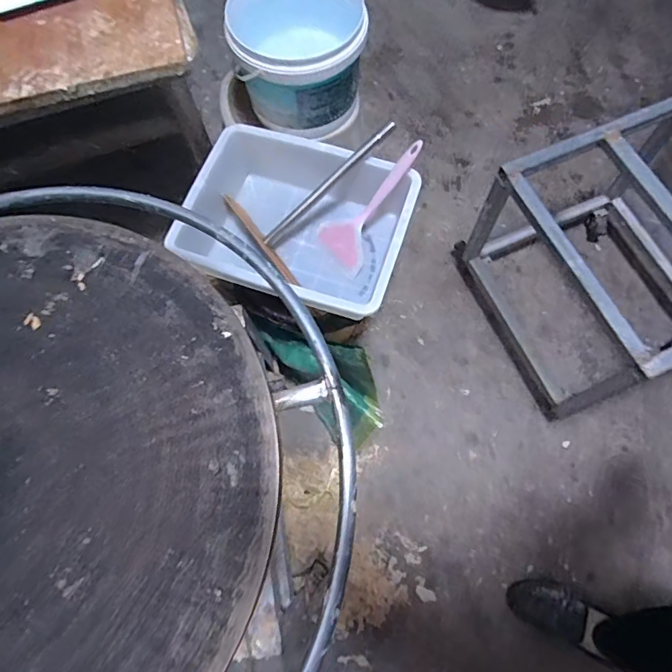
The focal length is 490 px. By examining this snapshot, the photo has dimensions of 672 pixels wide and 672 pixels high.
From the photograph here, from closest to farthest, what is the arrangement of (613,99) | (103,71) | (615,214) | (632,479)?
(103,71)
(632,479)
(615,214)
(613,99)

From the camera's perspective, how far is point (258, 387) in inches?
19.34

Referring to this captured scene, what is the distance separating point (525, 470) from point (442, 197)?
2.204 ft

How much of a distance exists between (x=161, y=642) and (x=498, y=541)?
2.370ft

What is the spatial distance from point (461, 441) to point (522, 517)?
18.1cm

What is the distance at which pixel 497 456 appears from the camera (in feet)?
3.318

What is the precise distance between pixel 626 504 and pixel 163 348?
37.52 inches

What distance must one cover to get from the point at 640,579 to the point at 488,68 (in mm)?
1309

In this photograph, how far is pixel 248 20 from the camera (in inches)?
30.40

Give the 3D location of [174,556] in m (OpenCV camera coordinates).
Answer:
(-0.143, 0.196, 0.445)

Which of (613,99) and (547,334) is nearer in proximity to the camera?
(547,334)

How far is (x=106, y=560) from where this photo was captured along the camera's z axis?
445 millimetres

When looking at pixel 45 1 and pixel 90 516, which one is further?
pixel 45 1

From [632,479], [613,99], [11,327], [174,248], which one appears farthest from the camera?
[613,99]

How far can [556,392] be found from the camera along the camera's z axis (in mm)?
1008

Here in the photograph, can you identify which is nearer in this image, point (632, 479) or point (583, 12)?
point (632, 479)

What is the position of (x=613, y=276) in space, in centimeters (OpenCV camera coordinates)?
(66.1, -14.2, 116.0)

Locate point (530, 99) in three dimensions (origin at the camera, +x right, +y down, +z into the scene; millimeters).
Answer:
(542, -659, 1336)

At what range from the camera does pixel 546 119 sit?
4.287 ft

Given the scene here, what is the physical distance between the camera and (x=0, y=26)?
0.695m

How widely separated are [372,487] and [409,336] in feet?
1.097

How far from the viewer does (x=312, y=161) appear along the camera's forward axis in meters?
0.867

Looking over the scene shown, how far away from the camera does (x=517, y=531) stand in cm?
96.7
